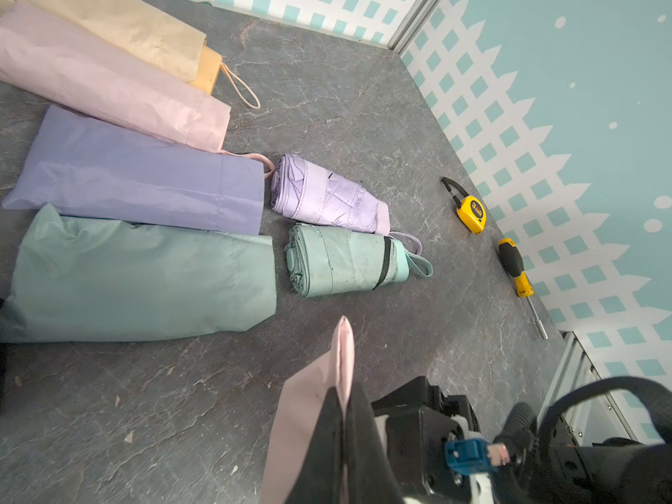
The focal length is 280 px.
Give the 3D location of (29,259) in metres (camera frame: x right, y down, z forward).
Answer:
(-0.202, 0.004, 0.190)

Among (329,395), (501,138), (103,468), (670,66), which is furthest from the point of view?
(501,138)

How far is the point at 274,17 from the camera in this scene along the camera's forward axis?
0.492m

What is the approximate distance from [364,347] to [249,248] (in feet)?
0.521

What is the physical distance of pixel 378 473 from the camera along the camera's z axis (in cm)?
6.2

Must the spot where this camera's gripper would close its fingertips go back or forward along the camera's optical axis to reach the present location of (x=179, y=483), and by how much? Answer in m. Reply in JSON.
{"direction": "forward", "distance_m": 0.102}

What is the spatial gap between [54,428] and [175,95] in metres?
0.249

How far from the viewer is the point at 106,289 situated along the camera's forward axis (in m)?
0.211

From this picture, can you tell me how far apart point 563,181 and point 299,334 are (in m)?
0.568

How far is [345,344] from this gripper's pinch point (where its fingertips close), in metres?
0.019

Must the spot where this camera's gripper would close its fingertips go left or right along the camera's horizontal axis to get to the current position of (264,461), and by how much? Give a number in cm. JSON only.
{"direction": "left", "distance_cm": 5.8}

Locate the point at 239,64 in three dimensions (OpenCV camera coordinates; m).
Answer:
(-0.129, -0.235, 0.374)

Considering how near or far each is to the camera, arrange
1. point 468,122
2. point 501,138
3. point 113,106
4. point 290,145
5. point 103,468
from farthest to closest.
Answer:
1. point 468,122
2. point 501,138
3. point 290,145
4. point 113,106
5. point 103,468

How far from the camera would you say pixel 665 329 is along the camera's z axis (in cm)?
47.7

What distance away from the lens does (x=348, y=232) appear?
12.36 inches

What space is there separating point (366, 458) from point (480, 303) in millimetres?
452

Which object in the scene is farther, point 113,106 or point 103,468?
point 113,106

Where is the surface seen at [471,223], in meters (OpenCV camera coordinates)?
(0.246, -0.049, 0.506)

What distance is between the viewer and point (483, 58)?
56.9 centimetres

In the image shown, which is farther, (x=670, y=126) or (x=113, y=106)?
(x=670, y=126)

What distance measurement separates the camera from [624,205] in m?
0.472

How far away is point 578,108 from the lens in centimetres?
48.1

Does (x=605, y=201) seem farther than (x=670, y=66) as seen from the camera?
Yes

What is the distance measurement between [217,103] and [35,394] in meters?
0.253

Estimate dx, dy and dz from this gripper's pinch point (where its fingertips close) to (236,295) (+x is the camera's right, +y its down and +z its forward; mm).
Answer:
(-90, -12, 154)

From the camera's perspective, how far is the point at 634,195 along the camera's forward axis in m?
0.459

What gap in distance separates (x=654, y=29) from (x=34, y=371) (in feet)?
2.594
